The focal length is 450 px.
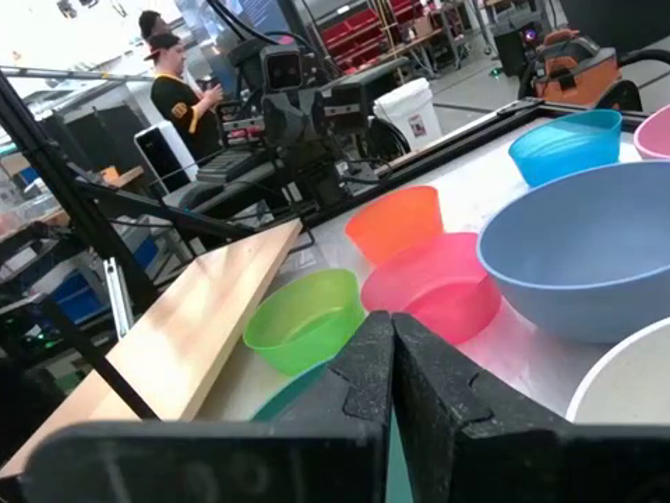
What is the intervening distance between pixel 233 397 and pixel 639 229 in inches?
14.14

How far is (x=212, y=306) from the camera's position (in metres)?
0.543

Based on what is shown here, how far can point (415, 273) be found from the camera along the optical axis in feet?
1.467

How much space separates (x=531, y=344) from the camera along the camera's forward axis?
1.036 feet

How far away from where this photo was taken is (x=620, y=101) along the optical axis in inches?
23.97

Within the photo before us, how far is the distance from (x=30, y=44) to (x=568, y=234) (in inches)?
161.77

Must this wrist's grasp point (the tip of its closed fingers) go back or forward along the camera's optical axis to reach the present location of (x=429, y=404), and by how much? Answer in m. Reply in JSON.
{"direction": "back", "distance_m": 0.038}

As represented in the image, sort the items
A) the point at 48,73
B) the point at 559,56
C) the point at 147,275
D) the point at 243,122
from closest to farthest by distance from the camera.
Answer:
the point at 243,122 < the point at 147,275 < the point at 559,56 < the point at 48,73

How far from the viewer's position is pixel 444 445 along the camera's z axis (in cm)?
6.4

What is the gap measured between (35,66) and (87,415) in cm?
380.8

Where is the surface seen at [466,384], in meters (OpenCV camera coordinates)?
(0.020, 0.020, 0.068)

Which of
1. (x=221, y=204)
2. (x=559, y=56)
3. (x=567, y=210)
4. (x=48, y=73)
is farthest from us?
(x=48, y=73)

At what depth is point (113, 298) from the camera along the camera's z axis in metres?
0.686

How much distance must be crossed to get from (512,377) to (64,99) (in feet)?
13.202

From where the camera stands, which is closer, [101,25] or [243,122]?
[243,122]

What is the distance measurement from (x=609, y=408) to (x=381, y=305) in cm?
24.4

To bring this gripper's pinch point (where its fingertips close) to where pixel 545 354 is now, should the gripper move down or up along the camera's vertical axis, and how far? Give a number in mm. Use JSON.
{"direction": "down", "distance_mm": 51}

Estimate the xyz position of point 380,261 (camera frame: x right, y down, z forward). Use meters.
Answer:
(0.052, 0.012, 0.510)

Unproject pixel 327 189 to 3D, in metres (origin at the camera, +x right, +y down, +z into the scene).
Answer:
(-0.012, -0.104, 0.759)

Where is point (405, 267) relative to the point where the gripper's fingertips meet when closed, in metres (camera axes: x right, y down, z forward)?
(0.058, -0.003, 0.342)

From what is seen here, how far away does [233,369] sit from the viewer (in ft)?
1.521

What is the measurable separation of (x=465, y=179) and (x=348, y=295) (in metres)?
0.298

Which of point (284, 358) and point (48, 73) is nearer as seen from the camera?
point (284, 358)

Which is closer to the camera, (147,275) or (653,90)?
(147,275)

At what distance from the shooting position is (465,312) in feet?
1.215

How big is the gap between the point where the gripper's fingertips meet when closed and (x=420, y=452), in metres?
0.035

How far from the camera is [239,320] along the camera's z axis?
0.479m
